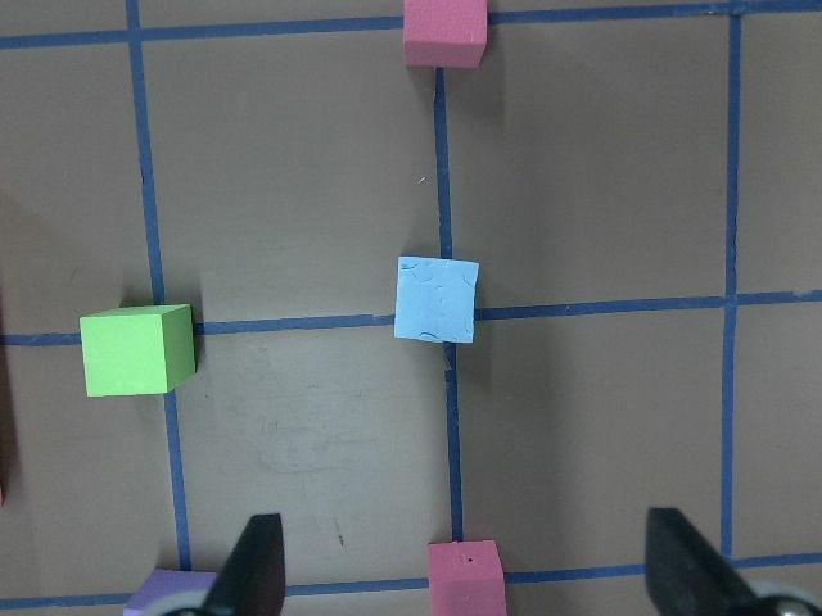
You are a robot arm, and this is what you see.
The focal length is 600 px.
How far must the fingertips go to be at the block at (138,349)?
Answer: 35.2 cm
